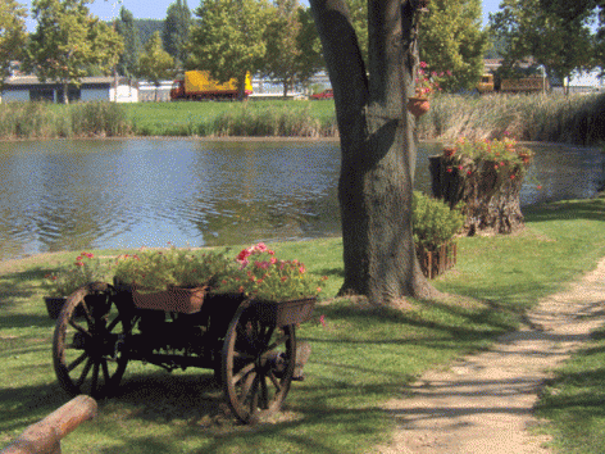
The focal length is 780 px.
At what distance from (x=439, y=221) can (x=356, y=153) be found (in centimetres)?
322

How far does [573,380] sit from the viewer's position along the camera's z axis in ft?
21.9

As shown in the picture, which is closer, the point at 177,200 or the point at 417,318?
the point at 417,318

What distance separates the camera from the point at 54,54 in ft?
261

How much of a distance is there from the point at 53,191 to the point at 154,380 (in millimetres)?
22941

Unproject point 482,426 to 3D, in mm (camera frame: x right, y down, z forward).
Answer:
(1335, 1479, 5695)

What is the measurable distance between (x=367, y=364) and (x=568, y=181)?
2414 centimetres

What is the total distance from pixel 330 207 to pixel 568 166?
15.2 m

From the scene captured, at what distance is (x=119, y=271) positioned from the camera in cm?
607

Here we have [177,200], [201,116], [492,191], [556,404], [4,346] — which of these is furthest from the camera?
[201,116]

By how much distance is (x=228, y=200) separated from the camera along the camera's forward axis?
84.0ft

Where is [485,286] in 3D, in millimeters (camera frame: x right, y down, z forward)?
(2637, 861, 11086)

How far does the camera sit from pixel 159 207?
24.3 metres

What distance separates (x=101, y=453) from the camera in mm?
5268

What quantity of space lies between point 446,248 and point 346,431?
6584 millimetres

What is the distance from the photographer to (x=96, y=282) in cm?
603

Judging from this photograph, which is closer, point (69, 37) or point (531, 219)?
point (531, 219)

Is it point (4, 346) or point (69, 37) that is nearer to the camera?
point (4, 346)

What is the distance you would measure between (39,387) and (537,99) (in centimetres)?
4407

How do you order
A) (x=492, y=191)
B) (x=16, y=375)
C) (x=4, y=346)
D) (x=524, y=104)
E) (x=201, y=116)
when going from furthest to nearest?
1. (x=201, y=116)
2. (x=524, y=104)
3. (x=492, y=191)
4. (x=4, y=346)
5. (x=16, y=375)

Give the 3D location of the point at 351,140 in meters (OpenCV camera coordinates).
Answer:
(0.56, -0.98, 8.77)

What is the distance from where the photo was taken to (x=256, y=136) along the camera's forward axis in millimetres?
52843

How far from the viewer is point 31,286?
12.7 m
